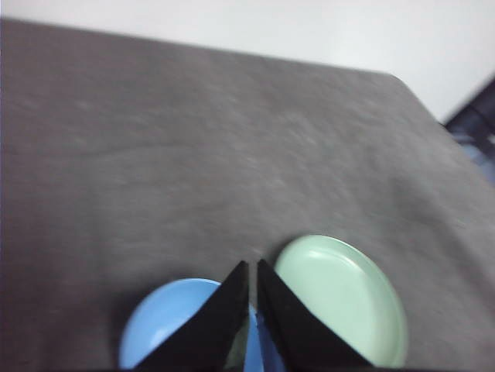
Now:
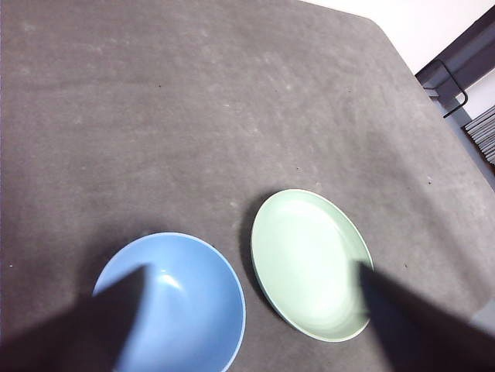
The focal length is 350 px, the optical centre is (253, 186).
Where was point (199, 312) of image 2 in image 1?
hidden
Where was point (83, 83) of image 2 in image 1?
[126, 149]
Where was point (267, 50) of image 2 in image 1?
[289, 109]
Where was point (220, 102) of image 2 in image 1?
[245, 158]
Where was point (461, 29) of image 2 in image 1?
[486, 74]
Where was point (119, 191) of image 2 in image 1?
[154, 242]
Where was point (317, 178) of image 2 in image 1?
[341, 224]
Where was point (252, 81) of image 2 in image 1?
[275, 138]
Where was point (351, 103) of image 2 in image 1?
[374, 152]
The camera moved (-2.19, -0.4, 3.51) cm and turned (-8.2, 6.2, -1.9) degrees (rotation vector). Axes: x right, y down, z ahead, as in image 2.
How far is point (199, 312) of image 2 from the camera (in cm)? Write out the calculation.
Match in image 1: hidden, so can't triangulate
Estimated depth ≈ 35.0 cm
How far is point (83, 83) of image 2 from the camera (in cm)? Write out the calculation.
Match in image 1: (126, 149)
Lens distortion: small
With the camera's turn undone = (126, 149) rotated by (8.2, -6.2, 1.9) degrees = (79, 89)
Disparity in y = 89 - 83 = 6 px, too small to triangulate
Estimated depth ≈ 43.1 cm
